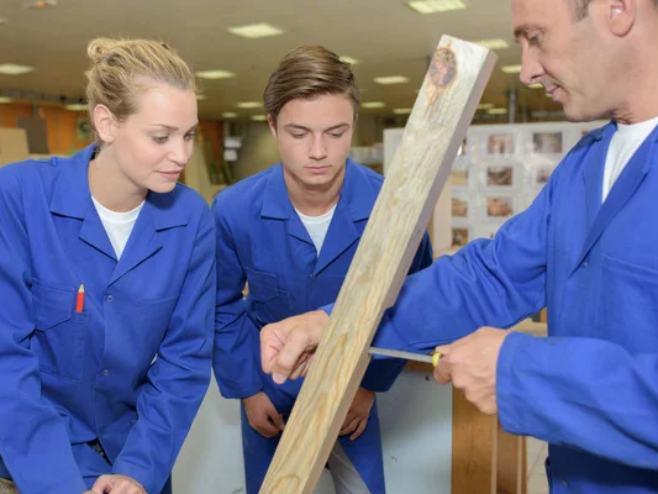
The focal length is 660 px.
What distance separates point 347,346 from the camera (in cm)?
89

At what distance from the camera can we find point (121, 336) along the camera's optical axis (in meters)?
1.33

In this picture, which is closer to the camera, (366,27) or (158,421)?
(158,421)

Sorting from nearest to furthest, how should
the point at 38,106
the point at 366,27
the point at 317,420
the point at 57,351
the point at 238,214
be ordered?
the point at 317,420 → the point at 57,351 → the point at 238,214 → the point at 366,27 → the point at 38,106

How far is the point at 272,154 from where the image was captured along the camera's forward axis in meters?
19.3

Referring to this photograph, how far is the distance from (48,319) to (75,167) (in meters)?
0.32

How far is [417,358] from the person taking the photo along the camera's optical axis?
92 cm

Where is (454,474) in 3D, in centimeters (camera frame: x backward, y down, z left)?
(-197, 68, -37)

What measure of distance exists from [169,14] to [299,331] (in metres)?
7.03

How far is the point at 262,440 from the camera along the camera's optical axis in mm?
1886

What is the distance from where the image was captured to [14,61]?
10.3m

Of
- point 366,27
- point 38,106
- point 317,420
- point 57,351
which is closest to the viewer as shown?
point 317,420

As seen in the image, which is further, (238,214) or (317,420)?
(238,214)

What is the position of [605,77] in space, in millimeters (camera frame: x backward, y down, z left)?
(-1035, -264, -431)

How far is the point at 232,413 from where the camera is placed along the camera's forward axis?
92.8 inches

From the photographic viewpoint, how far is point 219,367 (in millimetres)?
1858

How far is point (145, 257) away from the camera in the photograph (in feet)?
4.45

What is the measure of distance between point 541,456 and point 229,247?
2343 millimetres

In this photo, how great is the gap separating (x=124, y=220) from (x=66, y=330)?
0.83 ft

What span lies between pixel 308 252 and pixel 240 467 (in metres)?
1.05

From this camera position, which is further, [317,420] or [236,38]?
[236,38]

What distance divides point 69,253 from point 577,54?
1.00 metres

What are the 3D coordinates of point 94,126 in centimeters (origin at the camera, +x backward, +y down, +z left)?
(-138, -25, 49)
